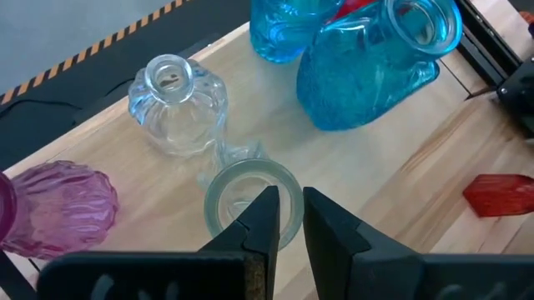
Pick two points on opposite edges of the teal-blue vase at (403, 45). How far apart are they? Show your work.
Actual size ≈ 12.0 cm
Endpoints: (299, 98), (460, 17)
Size in pixels = sqrt((460 - 299)^2 + (98 - 17)^2) = 180 px
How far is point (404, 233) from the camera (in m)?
0.406
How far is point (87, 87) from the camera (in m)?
1.140
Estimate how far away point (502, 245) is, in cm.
43.6
